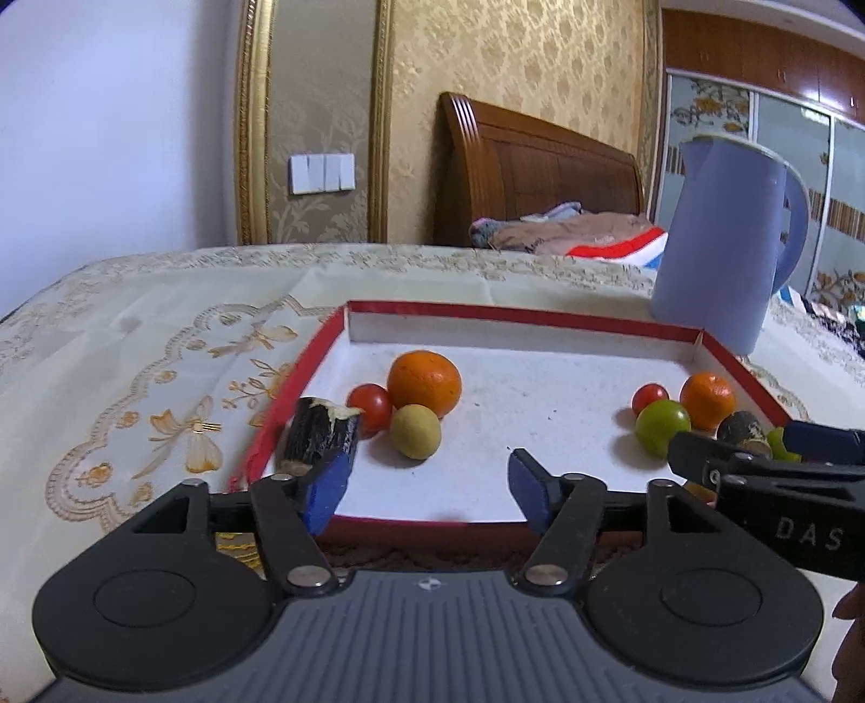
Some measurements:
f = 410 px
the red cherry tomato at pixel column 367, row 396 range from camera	22.0 centimeters
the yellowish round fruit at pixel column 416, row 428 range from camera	19.9 centimeters
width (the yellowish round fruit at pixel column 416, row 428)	2.6 centimeters
